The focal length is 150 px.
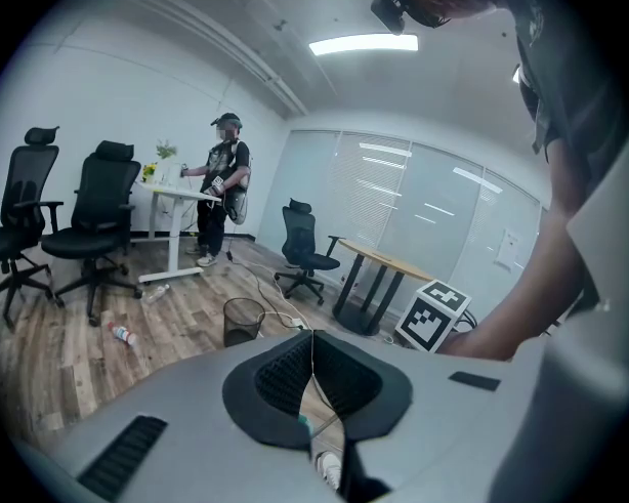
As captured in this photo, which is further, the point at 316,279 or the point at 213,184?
the point at 316,279

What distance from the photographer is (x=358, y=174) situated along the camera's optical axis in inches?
84.10

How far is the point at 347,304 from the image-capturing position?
182.7 cm

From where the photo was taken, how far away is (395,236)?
1967mm

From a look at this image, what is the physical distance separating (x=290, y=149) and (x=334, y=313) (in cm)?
293.1

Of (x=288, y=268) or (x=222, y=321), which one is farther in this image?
(x=288, y=268)

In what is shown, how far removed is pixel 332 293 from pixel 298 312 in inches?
30.32

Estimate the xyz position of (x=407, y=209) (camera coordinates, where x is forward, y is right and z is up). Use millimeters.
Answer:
(1881, 1249, 570)

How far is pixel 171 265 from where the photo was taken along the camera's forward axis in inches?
40.10

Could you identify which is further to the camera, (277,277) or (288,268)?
(288,268)

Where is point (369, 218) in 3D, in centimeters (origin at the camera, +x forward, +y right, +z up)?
(210.6, 77.6, 46.6)

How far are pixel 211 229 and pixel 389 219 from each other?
2.222 m

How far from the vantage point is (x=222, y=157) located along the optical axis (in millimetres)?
1256

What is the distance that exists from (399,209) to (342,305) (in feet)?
4.827

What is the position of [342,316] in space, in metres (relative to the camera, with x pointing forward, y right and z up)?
(1.549, 0.299, -0.682)

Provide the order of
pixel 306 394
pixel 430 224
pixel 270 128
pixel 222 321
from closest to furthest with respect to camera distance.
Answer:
pixel 306 394 → pixel 222 321 → pixel 430 224 → pixel 270 128

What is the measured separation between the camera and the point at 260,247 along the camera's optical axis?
113.16 inches

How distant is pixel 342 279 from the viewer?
84.05 inches

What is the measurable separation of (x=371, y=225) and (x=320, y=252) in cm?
88.4

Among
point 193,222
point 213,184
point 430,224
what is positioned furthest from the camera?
point 193,222

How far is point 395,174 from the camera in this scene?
74.98 inches

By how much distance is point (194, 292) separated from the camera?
107.2 cm

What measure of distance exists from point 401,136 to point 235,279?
2.912 metres
